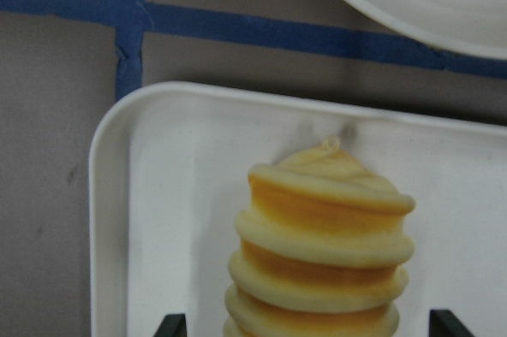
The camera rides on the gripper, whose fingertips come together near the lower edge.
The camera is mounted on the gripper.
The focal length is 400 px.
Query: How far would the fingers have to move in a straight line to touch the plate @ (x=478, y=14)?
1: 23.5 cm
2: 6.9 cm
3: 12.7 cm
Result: 3
